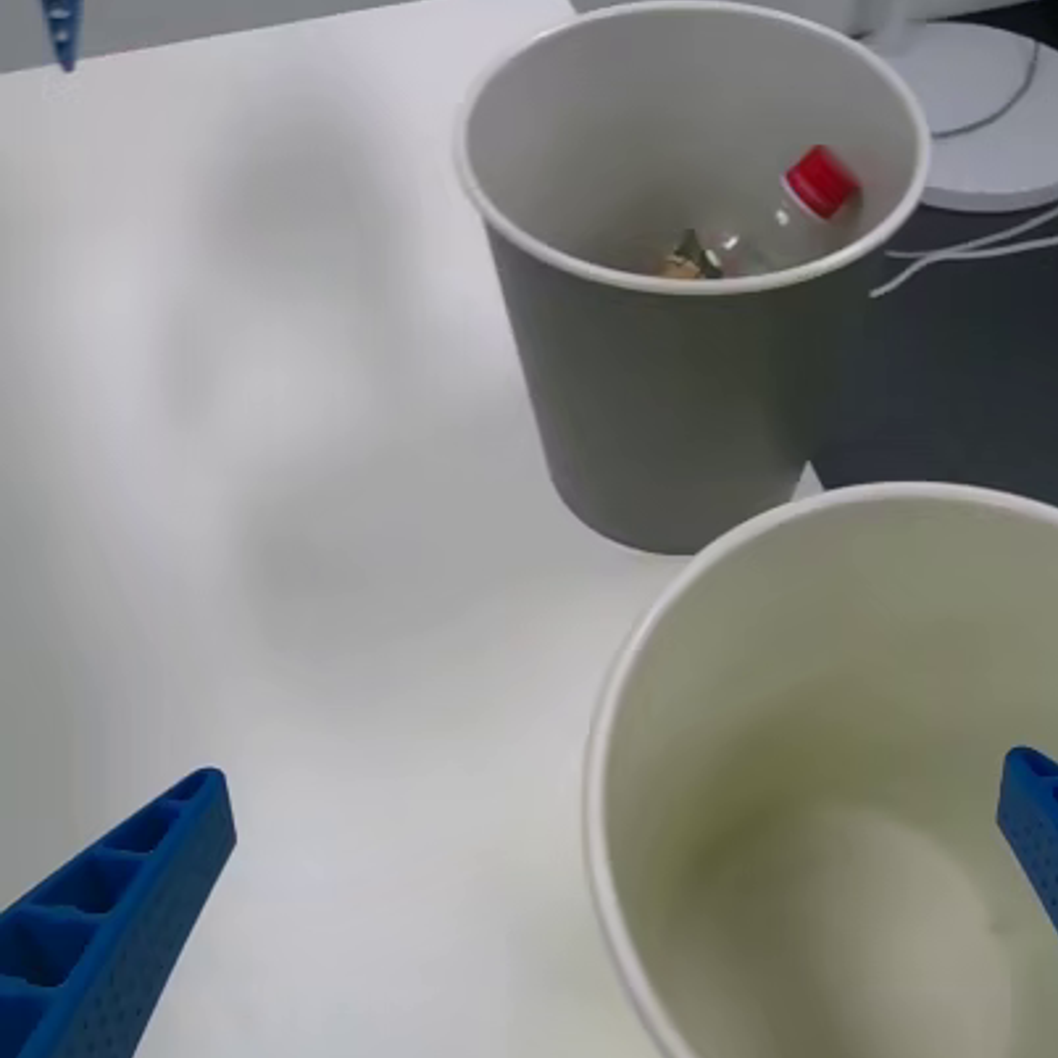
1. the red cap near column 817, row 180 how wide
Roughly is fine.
It measures about 3 cm.
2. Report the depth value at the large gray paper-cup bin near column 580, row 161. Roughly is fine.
Roughly 55 cm.
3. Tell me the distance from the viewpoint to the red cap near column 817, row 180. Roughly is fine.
51 cm from the camera.
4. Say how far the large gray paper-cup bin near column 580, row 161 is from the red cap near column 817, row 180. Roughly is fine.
Estimated: 13 cm.
